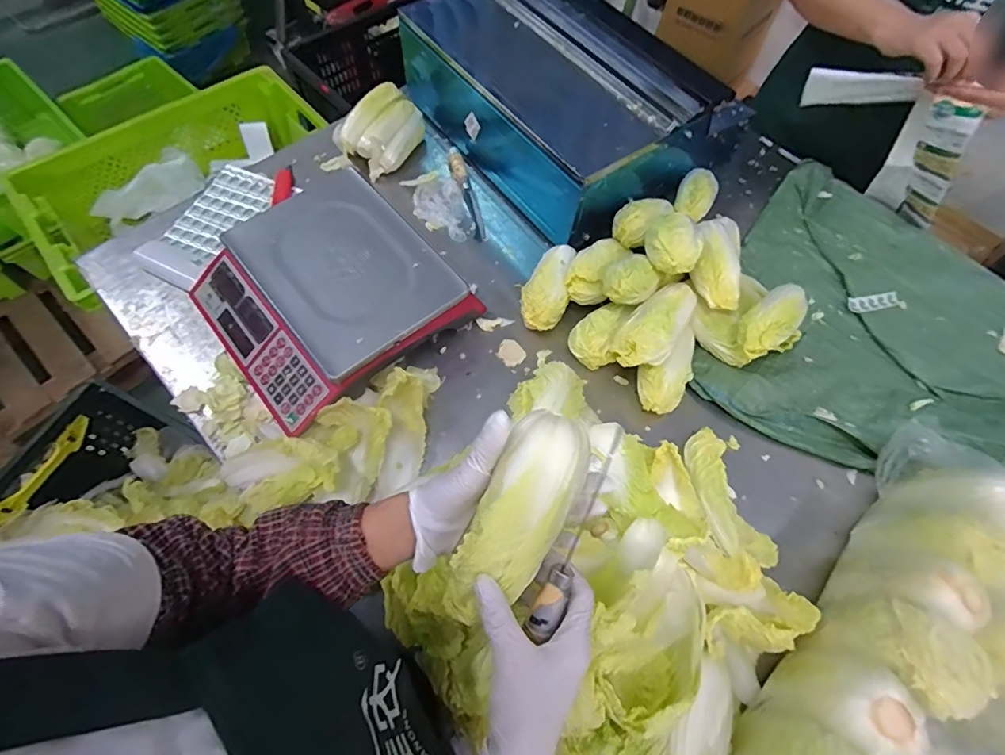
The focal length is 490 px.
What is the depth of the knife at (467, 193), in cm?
86.6
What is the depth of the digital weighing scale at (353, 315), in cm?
70.1
